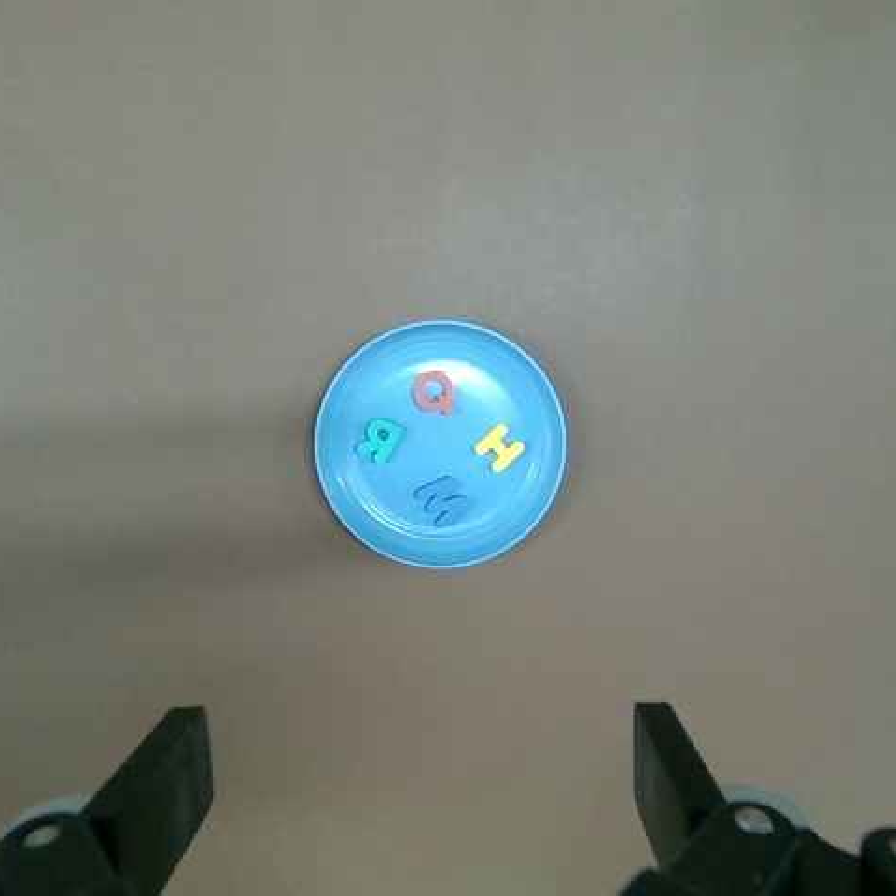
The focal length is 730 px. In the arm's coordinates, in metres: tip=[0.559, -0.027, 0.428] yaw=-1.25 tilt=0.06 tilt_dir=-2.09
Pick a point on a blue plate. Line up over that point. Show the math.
Blue plate: at (439, 447)
Where the gripper would land: (430, 439)
Gap right in the image ≈ 0.008 m
Gap up in the image ≈ -0.006 m
Image right, in the arm's axes = (cos(yaw), sin(yaw)) = (cos(-1.25), sin(-1.25)) = (0.315, -0.949)
Image up, in the arm's axes = (-sin(yaw), cos(yaw)) = (0.949, 0.315)
Move = gap right × image right + gap up × image up = 0.008 × (0.315, -0.949) + (-0.006) × (0.949, 0.315) = (-0.003, -0.009) m
New position = tip + move = (0.559, -0.027) + (-0.003, -0.009) = (0.556, -0.036) m
Distance to move = √((-0.003)² + (-0.009)²) = 0.009 m
Already lined up (within 0.02 m)? 0.009 < 0.02, so yes
